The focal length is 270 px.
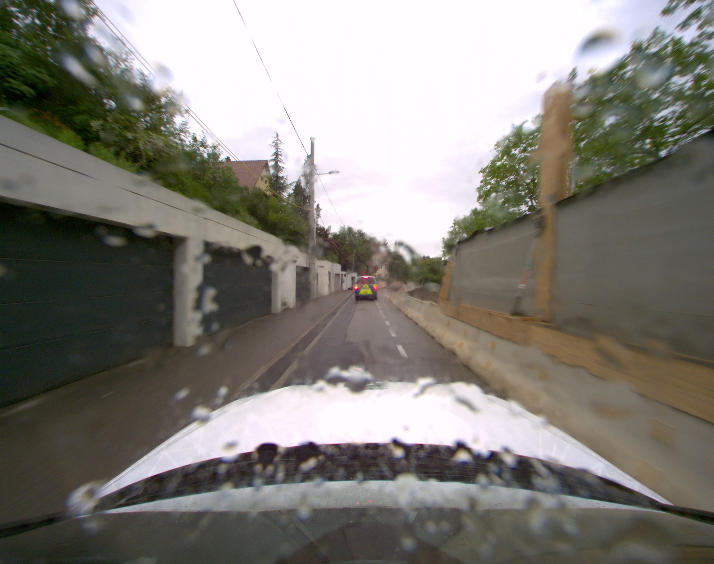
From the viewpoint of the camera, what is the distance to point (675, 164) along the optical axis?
2.14 meters

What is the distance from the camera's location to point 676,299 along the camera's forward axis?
2.12 metres

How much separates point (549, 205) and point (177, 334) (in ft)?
22.8

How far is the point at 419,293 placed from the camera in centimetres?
1483

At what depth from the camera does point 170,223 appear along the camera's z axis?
4.99m

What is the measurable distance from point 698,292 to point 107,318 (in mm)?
6745

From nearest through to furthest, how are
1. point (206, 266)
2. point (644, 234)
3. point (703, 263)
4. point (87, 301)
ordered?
point (703, 263) < point (644, 234) < point (87, 301) < point (206, 266)

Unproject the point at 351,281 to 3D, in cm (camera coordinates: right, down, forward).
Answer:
(-167, 20, 4132)

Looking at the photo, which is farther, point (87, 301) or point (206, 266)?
point (206, 266)

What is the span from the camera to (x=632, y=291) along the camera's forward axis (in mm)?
2457

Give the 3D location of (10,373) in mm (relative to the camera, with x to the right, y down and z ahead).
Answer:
(-3924, 1023, 2983)

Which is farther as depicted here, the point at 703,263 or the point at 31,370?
the point at 31,370

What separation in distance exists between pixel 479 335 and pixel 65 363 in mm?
6126

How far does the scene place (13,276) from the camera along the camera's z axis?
2.97 meters

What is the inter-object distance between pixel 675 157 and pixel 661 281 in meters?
0.98

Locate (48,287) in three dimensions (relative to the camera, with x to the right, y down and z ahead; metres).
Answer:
(-3.92, 0.09, 3.34)

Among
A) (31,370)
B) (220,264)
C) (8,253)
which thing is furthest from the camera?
(220,264)

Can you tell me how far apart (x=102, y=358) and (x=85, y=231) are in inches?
73.4

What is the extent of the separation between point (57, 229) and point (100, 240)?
557 mm

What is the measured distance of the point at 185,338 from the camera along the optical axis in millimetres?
5580

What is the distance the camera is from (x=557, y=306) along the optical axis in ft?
11.2

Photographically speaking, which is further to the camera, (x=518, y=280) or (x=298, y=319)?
(x=298, y=319)

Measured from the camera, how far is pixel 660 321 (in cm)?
221
